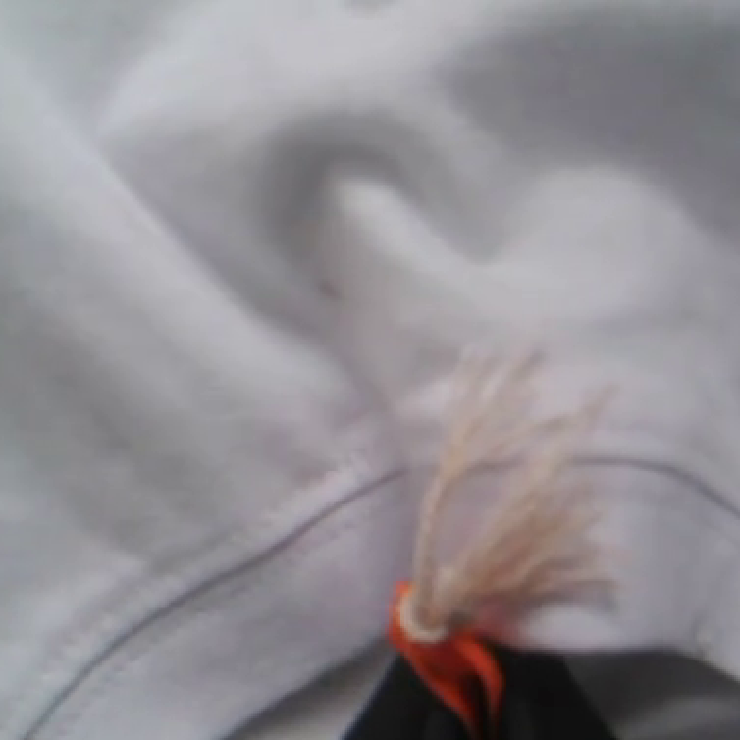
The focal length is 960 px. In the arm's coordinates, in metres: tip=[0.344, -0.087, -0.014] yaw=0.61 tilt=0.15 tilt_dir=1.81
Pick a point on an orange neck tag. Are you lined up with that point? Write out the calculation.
Orange neck tag: at (446, 662)
Going straight down, the gripper lands at: (481, 662)
Offset right in the picture ≈ -0.006 m
Offset up in the picture ≈ 0.011 m
Picture right, in the arm's axes = (cos(yaw), sin(yaw)) = (cos(0.61), sin(0.61)) = (0.820, 0.573)
Picture up, in the arm's axes = (-sin(yaw), cos(yaw)) = (-0.573, 0.820)
Move = offset right × picture right + offset up × picture up = -0.006 × (0.820, 0.573) + 0.011 × (-0.573, 0.820) = (-0.011, 0.006) m
New position = tip + move = (0.344, -0.087) + (-0.011, 0.006) = (0.333, -0.081) m
Length of the move = √((-0.011)² + 0.006²) = 0.013 m
Lined up (within 0.02 m)? 0.013 < 0.02, so yes
